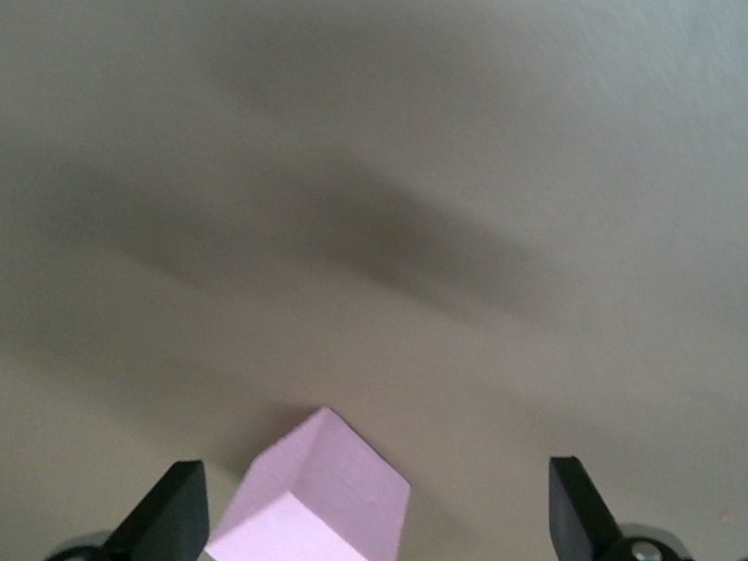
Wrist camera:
**Would you say the pink block is left or right of the gripper?**
left

**Along the viewing direction, how far away is the pink block? Report lengths in cm.**
24.8

**Which one, up or down in the camera frame, makes the tool point straight at the pink block?**
down

